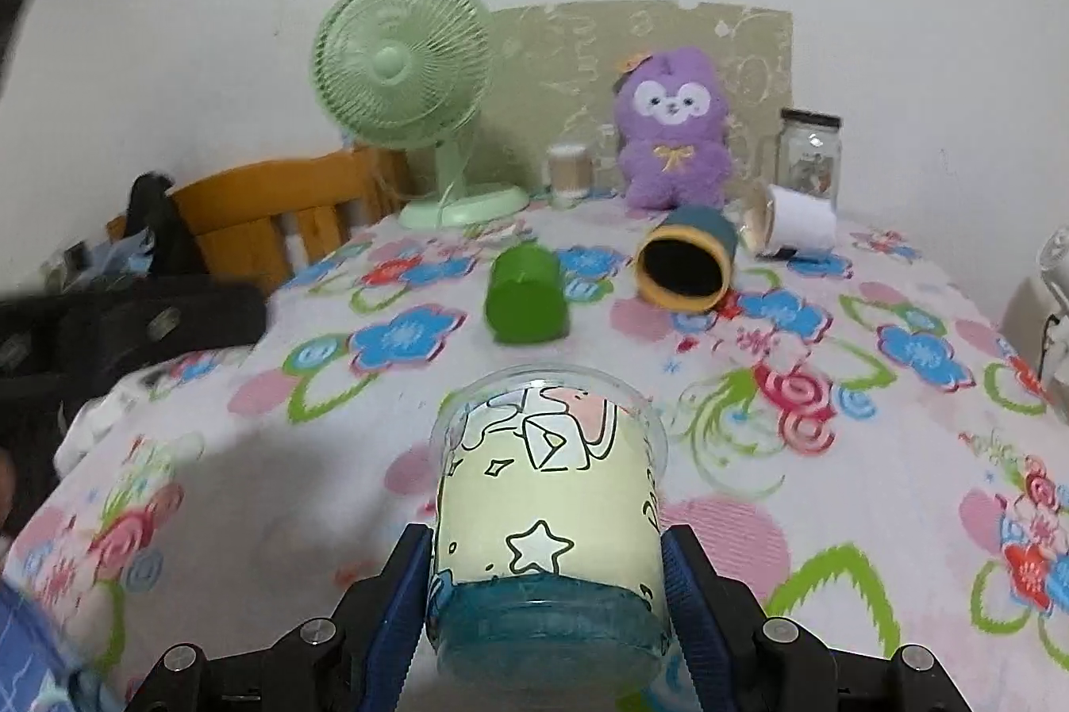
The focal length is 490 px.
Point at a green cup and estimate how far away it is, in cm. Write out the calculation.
Position in the image: (527, 311)
Edges: (486, 300), (562, 288)
Apparent span = sqrt((562 - 486)**2 + (300 - 288)**2) = 77 px
Real span ~ 4.6 cm
Distance = focal length * real span / apparent span = 490 * 4.6 / 77 = 29.3 cm
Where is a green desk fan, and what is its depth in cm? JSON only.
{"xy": [403, 46], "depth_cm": 38.0}
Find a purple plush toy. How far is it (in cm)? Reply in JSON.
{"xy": [672, 107], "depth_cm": 47.6}
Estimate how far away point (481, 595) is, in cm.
8.8
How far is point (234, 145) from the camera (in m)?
0.696
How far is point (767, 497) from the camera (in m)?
0.189
